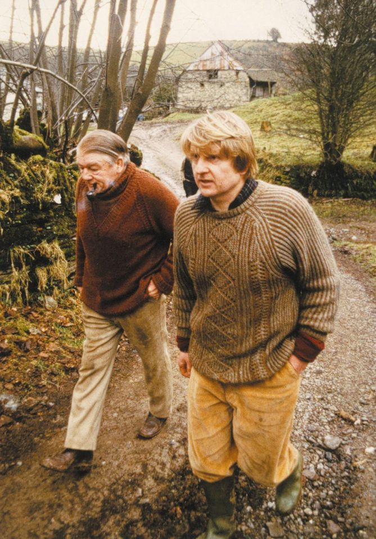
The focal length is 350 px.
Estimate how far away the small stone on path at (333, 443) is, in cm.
269.5
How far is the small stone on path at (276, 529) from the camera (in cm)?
208.8
